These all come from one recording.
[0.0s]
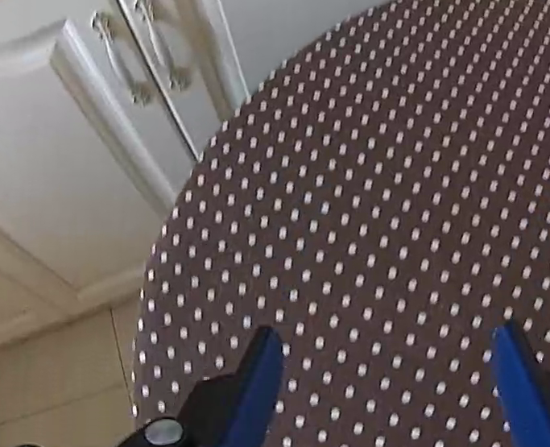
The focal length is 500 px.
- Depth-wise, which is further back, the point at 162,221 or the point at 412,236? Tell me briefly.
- Farther: the point at 162,221
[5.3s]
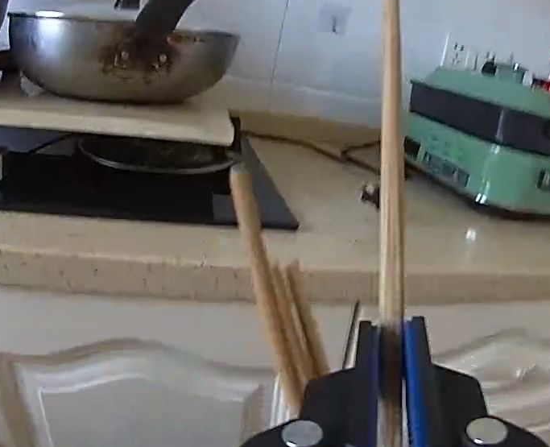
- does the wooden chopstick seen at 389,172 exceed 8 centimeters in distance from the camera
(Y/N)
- Y.
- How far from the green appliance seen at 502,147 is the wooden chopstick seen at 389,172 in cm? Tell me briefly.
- Estimated: 53.3 centimeters.
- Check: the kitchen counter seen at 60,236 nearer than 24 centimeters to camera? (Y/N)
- N.
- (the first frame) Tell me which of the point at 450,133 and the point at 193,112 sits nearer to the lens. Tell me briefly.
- Going with the point at 450,133.
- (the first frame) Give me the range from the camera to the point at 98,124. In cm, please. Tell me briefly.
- 58.0 centimeters or so.
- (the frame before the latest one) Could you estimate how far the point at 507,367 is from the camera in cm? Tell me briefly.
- Around 10.0 centimeters.
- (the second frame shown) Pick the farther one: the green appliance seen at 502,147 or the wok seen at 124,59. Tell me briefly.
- The green appliance, by depth.
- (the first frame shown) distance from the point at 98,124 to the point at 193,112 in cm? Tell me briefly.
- Estimated: 12.2 centimeters.
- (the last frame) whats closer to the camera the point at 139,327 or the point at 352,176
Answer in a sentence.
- The point at 139,327 sits closer.
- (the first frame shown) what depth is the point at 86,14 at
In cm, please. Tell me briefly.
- 44.4 centimeters or so.
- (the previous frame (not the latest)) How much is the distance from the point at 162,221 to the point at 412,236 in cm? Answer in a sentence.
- The distance is about 61.0 centimeters.
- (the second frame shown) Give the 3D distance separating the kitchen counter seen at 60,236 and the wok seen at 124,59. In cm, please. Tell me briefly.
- Around 19.4 centimeters, point to point.
